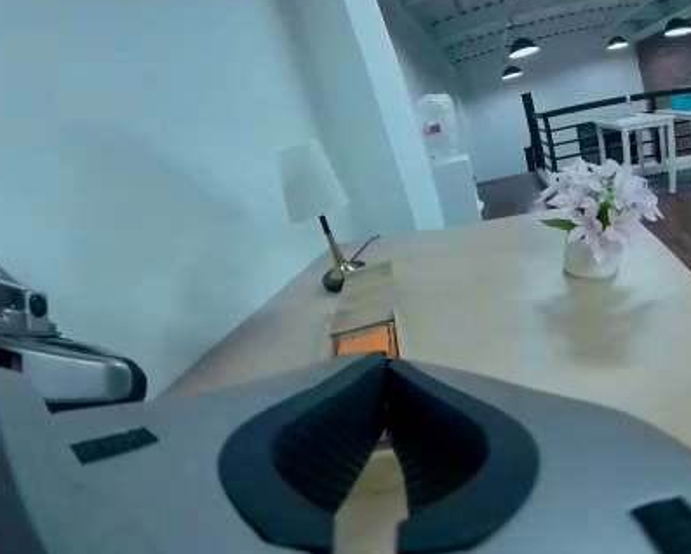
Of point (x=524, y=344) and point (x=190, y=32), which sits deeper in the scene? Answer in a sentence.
Looking at point (x=524, y=344) and point (x=190, y=32), the one further back is point (x=190, y=32).
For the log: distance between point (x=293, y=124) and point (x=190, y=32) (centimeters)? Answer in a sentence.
The segment joining point (x=293, y=124) and point (x=190, y=32) has a length of 48 cm.
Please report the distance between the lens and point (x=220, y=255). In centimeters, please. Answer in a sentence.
The distance from the camera to point (x=220, y=255) is 71 cm.
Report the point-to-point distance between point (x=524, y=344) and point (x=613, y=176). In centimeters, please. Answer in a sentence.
The 3D distance between point (x=524, y=344) and point (x=613, y=176) comes to 30 cm.
